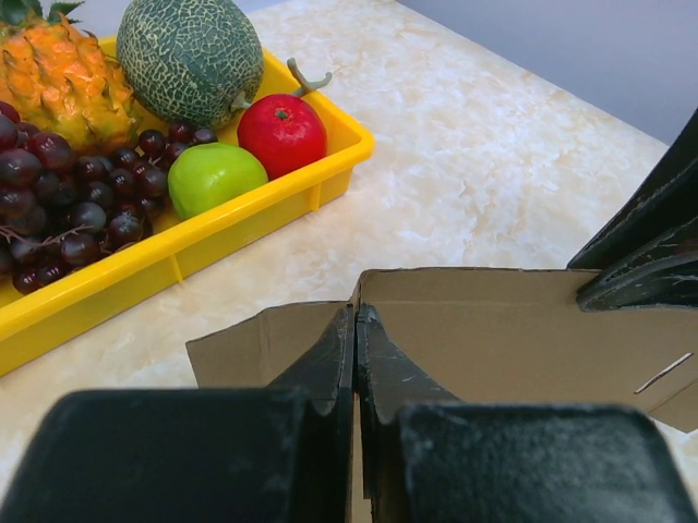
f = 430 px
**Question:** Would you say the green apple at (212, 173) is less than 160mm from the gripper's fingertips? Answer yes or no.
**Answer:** No.

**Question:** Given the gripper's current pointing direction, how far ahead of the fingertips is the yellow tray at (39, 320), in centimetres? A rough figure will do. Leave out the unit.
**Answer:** 5

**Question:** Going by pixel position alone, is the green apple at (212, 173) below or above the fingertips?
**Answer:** Above.

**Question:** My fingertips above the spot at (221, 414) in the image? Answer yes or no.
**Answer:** Yes.

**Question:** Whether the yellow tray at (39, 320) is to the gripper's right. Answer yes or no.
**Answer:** No.

